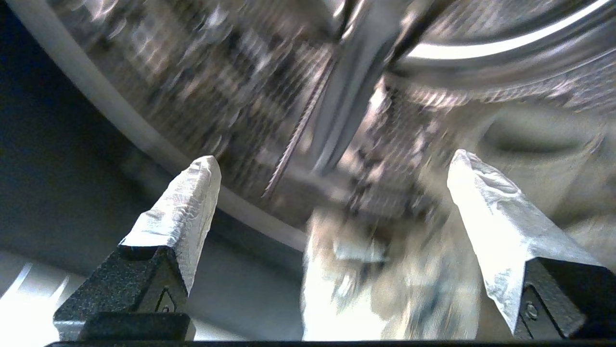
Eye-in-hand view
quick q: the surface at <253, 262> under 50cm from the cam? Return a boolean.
True

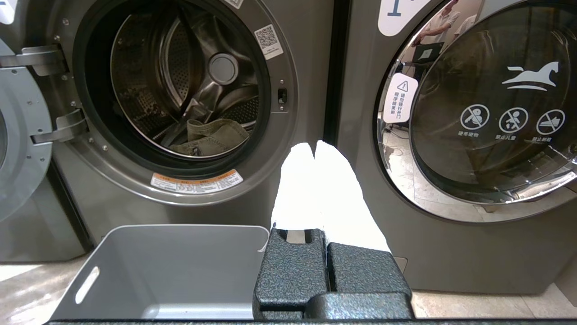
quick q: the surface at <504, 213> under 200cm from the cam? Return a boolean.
True

